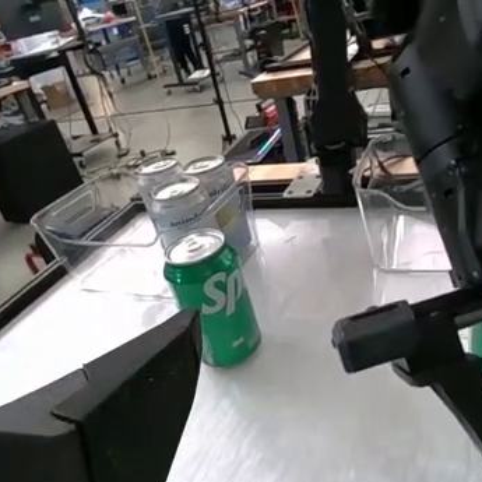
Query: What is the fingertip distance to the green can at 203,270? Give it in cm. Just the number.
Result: 28
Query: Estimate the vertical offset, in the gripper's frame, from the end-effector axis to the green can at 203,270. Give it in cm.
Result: 8 down
